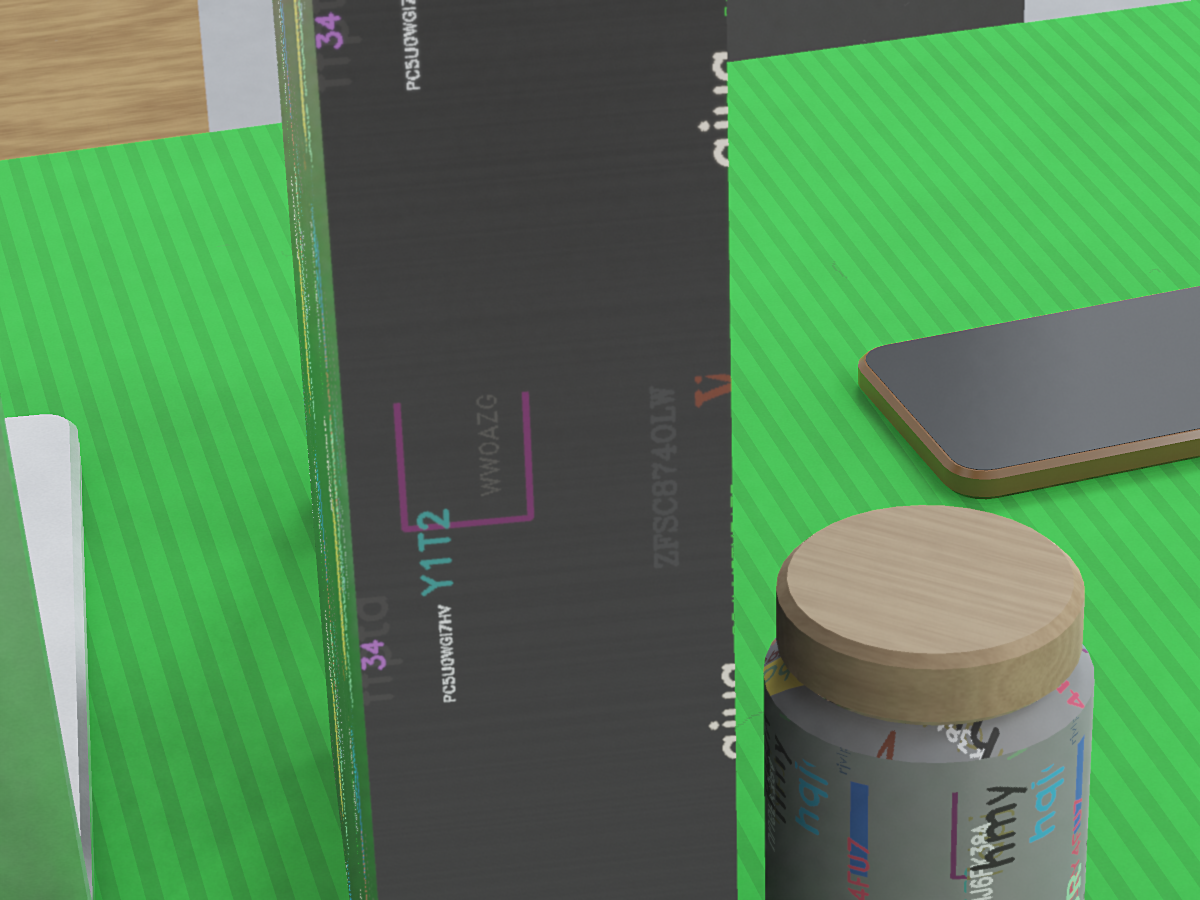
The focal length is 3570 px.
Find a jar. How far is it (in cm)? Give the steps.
Pixel: (927, 713)
Edge pixels: (763, 702), (1092, 702)
Span in pixels = 1092 - 763 = 329 px
True span ≈ 5.9 cm
Distance from the camera = focal length · true span / span in pixels = 3570 · 5.9 / 329 = 64.0 cm
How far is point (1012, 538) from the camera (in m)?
0.66
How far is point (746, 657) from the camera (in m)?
0.83
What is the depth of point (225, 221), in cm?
104.2
